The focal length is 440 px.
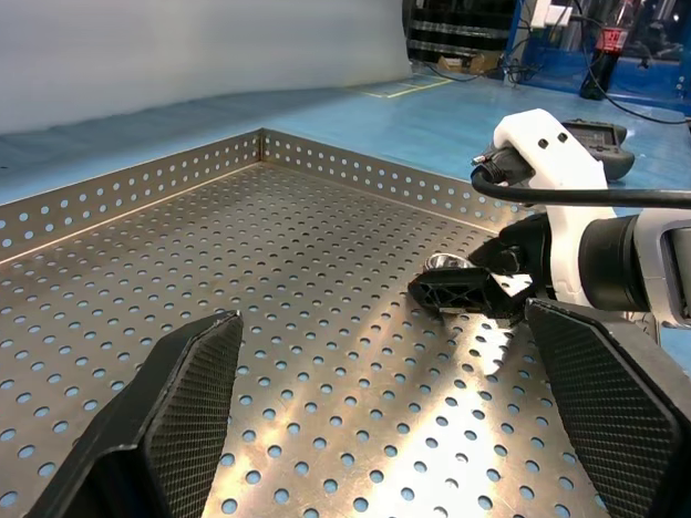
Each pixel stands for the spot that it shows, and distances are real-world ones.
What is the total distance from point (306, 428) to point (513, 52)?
1.282m

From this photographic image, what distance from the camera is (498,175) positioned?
21.5 cm

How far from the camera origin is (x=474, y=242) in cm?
38.4

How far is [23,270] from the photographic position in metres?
0.295

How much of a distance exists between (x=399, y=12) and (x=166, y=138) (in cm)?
75.3

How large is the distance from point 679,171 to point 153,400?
784mm

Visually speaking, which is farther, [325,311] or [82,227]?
[82,227]

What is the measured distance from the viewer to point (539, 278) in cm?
22.9

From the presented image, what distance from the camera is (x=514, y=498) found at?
0.185 meters

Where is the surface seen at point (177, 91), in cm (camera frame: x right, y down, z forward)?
(-26.6, -26.7, 68.5)

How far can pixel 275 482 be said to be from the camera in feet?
0.598

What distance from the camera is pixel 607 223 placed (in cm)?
21.3

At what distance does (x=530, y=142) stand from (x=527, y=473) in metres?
0.157

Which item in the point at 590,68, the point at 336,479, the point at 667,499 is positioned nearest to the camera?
the point at 667,499

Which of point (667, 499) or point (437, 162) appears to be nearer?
point (667, 499)

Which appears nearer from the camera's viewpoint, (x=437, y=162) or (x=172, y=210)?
(x=172, y=210)

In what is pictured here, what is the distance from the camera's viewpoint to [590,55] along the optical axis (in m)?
1.113

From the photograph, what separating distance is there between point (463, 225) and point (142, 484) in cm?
38.6

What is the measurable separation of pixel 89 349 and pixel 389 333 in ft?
0.565

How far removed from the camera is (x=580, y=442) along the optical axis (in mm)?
83

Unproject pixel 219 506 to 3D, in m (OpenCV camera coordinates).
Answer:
(-0.050, 0.099, 0.172)

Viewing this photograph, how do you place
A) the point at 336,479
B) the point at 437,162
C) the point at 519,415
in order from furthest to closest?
the point at 437,162 → the point at 519,415 → the point at 336,479

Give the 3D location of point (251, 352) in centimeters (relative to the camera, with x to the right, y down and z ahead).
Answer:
(-5.3, 5.3, 24.6)
